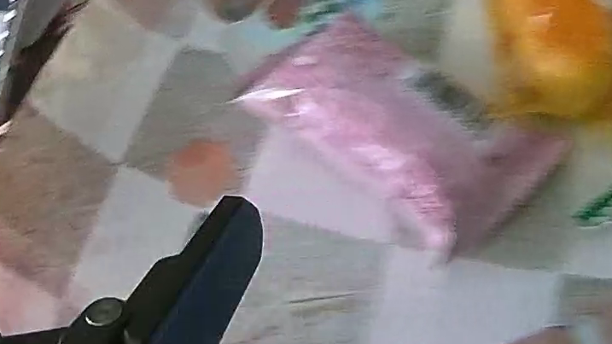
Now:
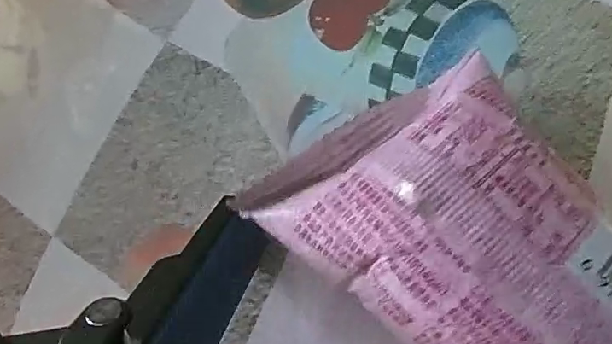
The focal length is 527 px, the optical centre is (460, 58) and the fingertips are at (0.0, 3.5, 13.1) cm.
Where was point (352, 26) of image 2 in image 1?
[291, 16]
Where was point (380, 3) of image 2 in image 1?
[305, 1]
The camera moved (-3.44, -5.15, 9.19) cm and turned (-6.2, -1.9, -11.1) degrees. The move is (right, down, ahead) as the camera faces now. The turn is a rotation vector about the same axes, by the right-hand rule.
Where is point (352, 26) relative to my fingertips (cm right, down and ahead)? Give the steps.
Match in image 1: (291, 16)
Lens distortion: small
Without the rotation = (291, 16) rotated by (6.2, 1.9, 11.1) degrees = (324, -72)
Parallax in y = -72 - 26 = -98 px
Pixels from centre = -72 - 58 = -130 px
Depth = (focal length * move down - pixels from centre * move ahead) / parallax = (527 * (-5.15) - (-130) * 9.19) / (-98) = (-2714.05 - (-1194.7)) / (-98) = -1519.35 / (-98) = 15.5 cm
Right of the camera = (x - centre x) * depth / focal length = (352 - 460) * 15.5 / 527 = -3.2 cm
Down from the camera = (y - centre y) * depth / focal length = (26 - 58) * 15.5 / 527 = -0.9 cm
Offset = (right, down, depth) - fingertips = (-3.2, -0.9, 15.5) - (0.0, 3.5, 13.1) = (-3.2, -4.4, 2.4) cm
Between the fingers? no
